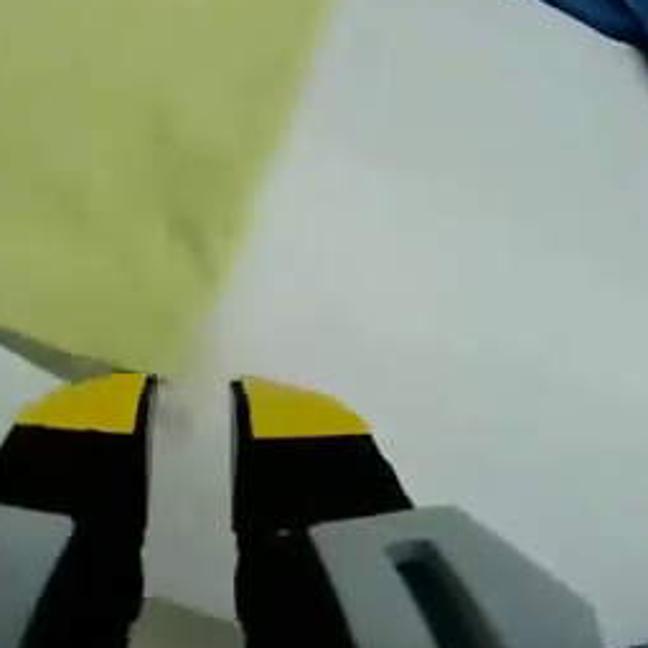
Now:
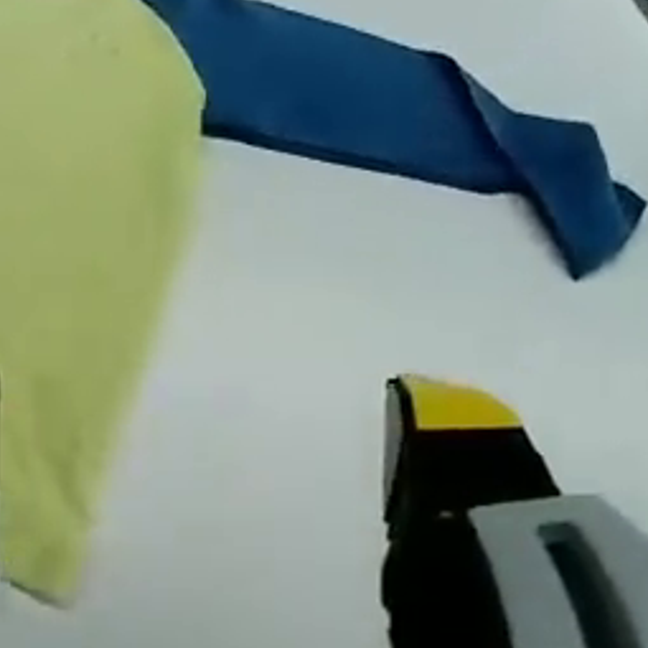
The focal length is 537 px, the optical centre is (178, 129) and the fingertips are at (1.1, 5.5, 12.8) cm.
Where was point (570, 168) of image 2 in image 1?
out of view
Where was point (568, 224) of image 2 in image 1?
out of view
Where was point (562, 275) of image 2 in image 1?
out of view
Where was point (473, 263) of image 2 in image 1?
[593, 103]
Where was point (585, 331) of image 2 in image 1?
out of view
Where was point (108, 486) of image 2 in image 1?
[241, 246]
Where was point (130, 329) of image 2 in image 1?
[271, 86]
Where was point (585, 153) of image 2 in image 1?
out of view
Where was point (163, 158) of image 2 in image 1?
out of view
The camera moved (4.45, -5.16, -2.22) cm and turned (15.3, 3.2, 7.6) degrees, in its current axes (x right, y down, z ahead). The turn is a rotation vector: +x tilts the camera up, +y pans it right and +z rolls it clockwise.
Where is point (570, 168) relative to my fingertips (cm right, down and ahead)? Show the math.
Same point in image 1: out of view, so can't triangulate
Estimated depth ≈ 24.0 cm
Right of the camera ≈ 21.8 cm
Down from the camera ≈ 2.2 cm
From the fingertips = (right, down, depth) - fingertips = (21.8, 2.2, 24.0) - (1.1, 5.5, 12.8) = (20.7, -3.3, 11.2) cm
Between the fingers? no
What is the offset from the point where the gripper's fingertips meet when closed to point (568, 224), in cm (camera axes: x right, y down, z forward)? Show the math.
Same point in image 1: out of view, so can't triangulate
Estimated depth ≈ 22.4 cm
Right of the camera ≈ 20.4 cm
Down from the camera ≈ 4.9 cm
From the fingertips = (right, down, depth) - fingertips = (20.4, 4.9, 22.4) - (1.1, 5.5, 12.8) = (19.3, -0.6, 9.6) cm
Between the fingers? no
